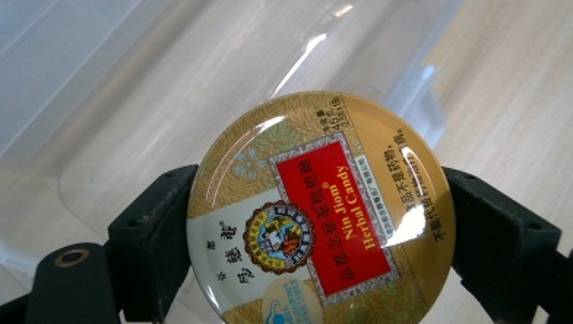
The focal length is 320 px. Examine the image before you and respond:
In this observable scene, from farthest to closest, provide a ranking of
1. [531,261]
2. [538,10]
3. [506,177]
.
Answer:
[538,10]
[506,177]
[531,261]

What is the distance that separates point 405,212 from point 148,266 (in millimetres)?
60

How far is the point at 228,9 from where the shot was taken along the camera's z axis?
0.27 meters

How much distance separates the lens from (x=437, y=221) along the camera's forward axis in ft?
0.26

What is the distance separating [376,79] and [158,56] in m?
0.18

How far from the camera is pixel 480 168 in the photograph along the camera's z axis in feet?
0.77

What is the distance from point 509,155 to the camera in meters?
0.24

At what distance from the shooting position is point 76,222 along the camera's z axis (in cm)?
23.6

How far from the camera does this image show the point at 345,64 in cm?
25.8

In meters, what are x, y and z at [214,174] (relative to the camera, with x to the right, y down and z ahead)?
(-0.018, 0.003, 0.080)

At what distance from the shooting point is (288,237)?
0.253ft

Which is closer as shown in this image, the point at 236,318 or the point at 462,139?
the point at 236,318

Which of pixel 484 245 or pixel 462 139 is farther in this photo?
pixel 462 139

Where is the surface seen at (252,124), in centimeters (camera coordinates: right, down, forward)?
(-0.9, -0.9, 8.1)

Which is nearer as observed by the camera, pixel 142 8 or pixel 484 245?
pixel 484 245

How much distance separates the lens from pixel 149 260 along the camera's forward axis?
66 mm

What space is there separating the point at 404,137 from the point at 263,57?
0.20 meters

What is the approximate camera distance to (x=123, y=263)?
6.7 cm

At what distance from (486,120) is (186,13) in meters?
0.26

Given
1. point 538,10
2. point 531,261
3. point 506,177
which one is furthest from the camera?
point 538,10

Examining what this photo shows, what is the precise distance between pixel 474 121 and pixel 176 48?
0.810ft

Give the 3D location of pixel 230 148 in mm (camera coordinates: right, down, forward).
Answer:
(-14, -3, 80)

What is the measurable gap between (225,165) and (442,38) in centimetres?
25.3
